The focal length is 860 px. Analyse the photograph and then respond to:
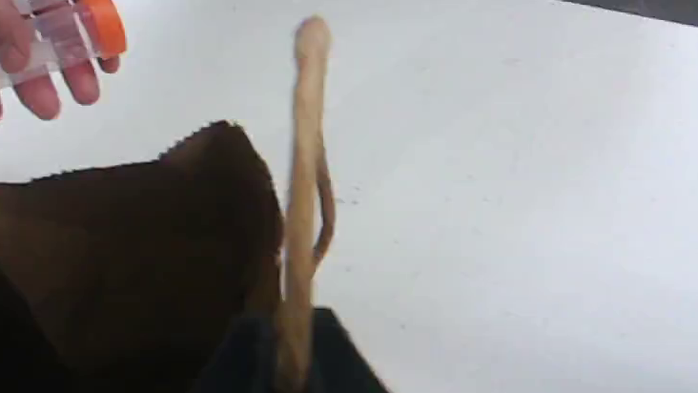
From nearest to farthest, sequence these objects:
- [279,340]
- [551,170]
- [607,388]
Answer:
[279,340], [607,388], [551,170]

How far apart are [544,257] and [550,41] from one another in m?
0.199

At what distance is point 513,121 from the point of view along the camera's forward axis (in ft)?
1.891

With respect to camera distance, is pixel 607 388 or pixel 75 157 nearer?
pixel 607 388

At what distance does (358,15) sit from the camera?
670 millimetres

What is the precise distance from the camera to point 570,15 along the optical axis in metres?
0.650

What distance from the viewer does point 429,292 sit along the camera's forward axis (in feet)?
1.597

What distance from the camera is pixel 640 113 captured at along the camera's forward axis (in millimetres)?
573

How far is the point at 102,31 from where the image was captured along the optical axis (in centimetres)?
42.6

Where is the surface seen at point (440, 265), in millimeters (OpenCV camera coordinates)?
(51, 39, 499)

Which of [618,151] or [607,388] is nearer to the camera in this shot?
[607,388]

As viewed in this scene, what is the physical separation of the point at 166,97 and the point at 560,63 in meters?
0.280

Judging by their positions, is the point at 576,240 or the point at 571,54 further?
the point at 571,54

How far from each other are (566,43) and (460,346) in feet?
0.879

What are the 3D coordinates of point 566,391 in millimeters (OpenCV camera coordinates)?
(106, 96, 441)

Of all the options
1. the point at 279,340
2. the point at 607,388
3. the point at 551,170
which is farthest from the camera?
the point at 551,170

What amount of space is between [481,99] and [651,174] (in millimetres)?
119

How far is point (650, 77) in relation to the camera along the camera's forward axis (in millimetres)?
596

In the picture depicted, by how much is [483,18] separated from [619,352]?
293 millimetres

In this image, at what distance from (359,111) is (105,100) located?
0.623 feet

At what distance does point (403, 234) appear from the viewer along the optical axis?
1.697 ft

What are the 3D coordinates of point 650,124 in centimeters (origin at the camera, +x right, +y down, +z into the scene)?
(18.9, -4.6, 56.6)

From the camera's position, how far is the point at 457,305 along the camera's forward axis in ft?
1.574
